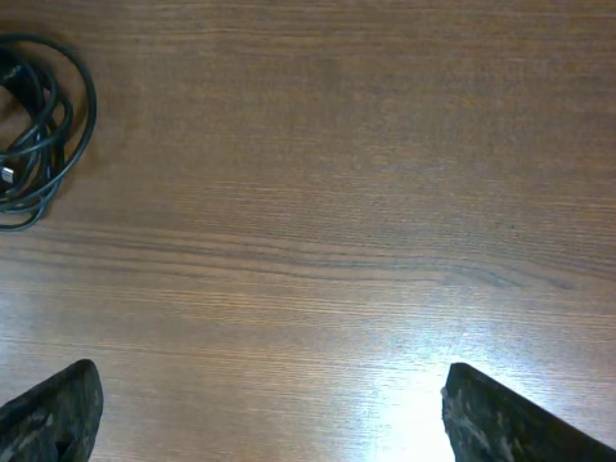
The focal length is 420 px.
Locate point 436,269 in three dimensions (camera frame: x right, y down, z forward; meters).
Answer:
(0.100, 0.030, 0.338)

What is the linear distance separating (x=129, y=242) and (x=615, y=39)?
0.396 metres

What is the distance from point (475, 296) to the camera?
342mm

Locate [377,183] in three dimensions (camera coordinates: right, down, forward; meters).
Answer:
(0.053, -0.037, 0.327)

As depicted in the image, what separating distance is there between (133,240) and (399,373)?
0.243 m

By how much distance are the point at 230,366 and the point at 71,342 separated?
0.138 meters

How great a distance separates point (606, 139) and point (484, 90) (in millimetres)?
99

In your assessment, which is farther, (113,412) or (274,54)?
(113,412)

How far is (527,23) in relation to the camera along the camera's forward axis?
0.314 m

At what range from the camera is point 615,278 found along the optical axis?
0.342 metres

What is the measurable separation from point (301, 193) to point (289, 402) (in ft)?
0.573

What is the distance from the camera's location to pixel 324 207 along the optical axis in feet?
1.078

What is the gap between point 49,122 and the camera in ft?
1.010

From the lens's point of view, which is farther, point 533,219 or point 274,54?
point 533,219

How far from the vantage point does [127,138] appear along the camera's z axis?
0.317 m

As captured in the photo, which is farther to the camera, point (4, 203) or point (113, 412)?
point (113, 412)

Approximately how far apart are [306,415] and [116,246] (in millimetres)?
211

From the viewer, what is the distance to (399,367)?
0.348 meters

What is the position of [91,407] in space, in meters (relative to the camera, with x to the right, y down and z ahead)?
(-0.047, 0.038, 0.087)

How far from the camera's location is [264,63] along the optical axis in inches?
12.29

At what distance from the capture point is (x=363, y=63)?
31.5 centimetres
